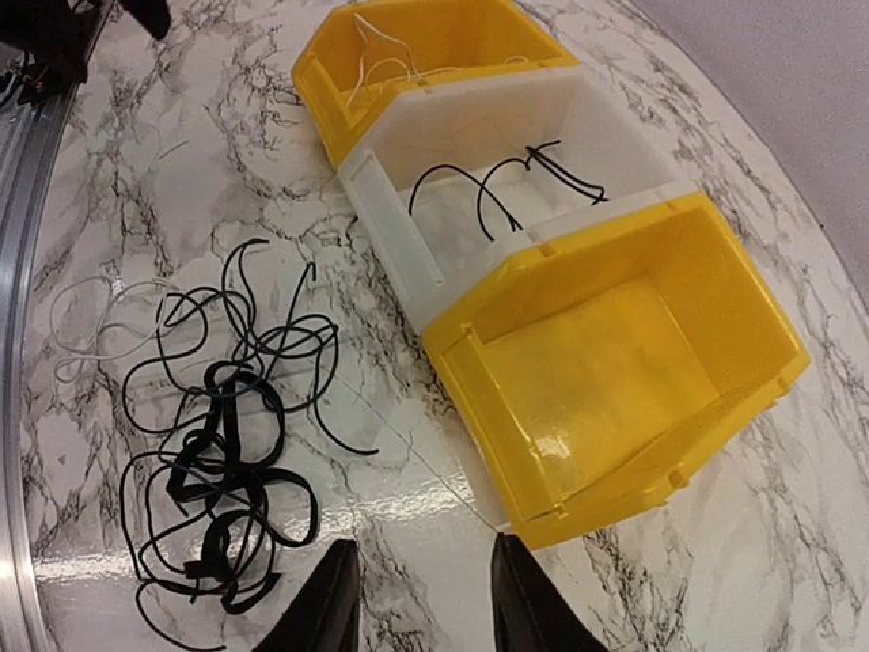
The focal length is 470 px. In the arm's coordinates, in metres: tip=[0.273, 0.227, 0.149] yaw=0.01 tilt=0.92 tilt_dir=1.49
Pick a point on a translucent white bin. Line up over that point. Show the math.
Translucent white bin: at (471, 122)
Where the gripper would land: (393, 548)
Gap right in the image ~ 0.042 m
Gap up in the image ~ 0.241 m
Image right, in the arm's axes = (cos(yaw), sin(yaw)) = (cos(0.01), sin(0.01)) = (1.000, 0.010)
Image up, in the arm's axes = (-sin(yaw), cos(yaw)) = (-0.010, 1.000)
Move = gap right * image right + gap up * image up = 0.042 * (1.000, 0.010) + 0.241 * (-0.010, 1.000) = (0.040, 0.241) m
Target = tip + move = (0.273, 0.227) + (0.040, 0.241) = (0.313, 0.468) m
Length of the move = sqrt(0.040**2 + 0.241**2) = 0.244 m
Lined up before the move (within 0.02 m)? 0.244 >= 0.02, so no
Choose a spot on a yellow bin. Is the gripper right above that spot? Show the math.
Yellow bin: at (607, 359)
Where the gripper would land: (393, 548)
Gap right in the image ~ 0.127 m
Gap up in the image ~ 0.103 m
Image right, in the arm's axes = (cos(yaw), sin(yaw)) = (cos(0.01), sin(0.01)) = (1.000, 0.010)
Image up, in the arm's axes = (-sin(yaw), cos(yaw)) = (-0.010, 1.000)
Move = gap right * image right + gap up * image up = 0.127 * (1.000, 0.010) + 0.103 * (-0.010, 1.000) = (0.126, 0.104) m
Target = tip + move = (0.273, 0.227) + (0.126, 0.104) = (0.399, 0.331) m
Length of the move = sqrt(0.126**2 + 0.104**2) = 0.163 m
Lined up (within 0.02 m)? 0.163 >= 0.02, so no
